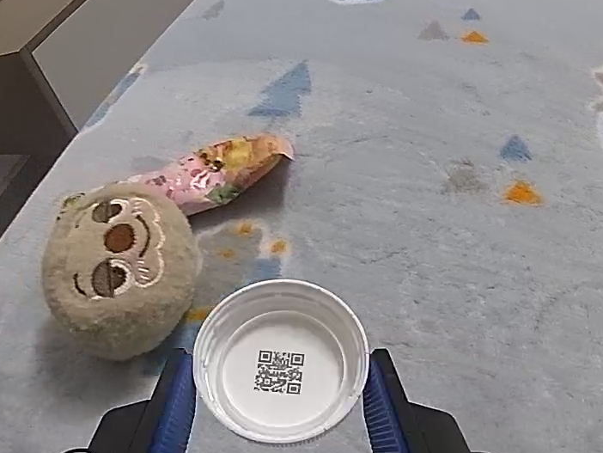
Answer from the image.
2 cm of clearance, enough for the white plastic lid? no
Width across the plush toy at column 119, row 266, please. 6.4 cm
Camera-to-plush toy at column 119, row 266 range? 19.4 cm
